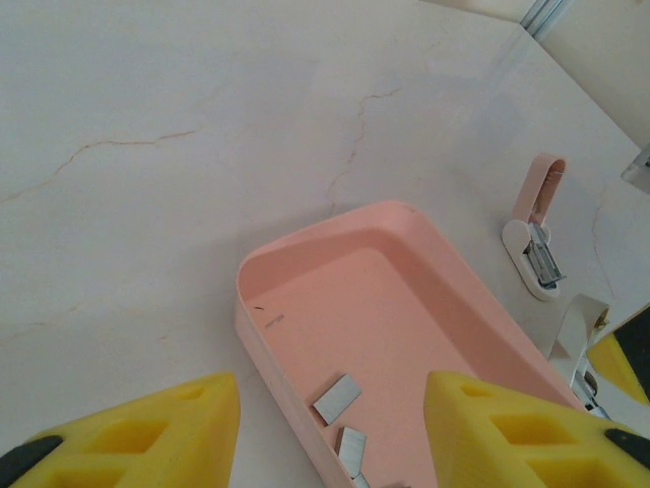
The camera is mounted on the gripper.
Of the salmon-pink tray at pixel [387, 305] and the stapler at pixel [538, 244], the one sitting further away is the stapler.
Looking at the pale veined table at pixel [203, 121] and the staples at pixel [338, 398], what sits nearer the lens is the staples.
